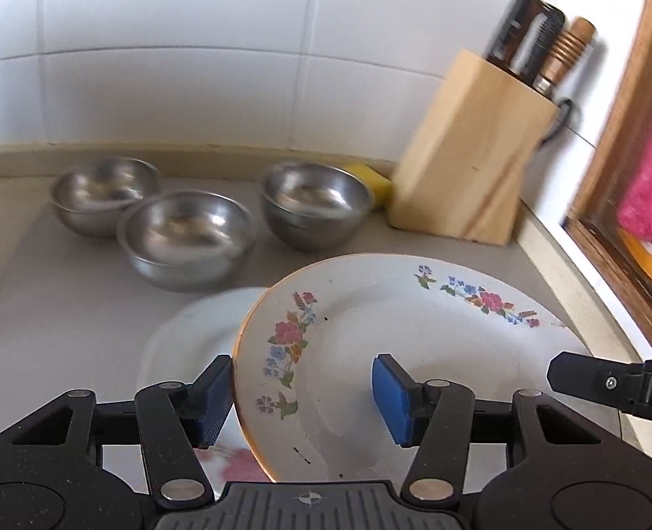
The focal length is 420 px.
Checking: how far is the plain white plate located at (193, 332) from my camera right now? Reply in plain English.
The plain white plate located at (193, 332) sits about 289 mm away.
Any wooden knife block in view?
Yes.
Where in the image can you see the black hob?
I'd need a view that shows the black hob, and this one doesn't.
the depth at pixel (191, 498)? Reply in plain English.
It's 58 mm away.
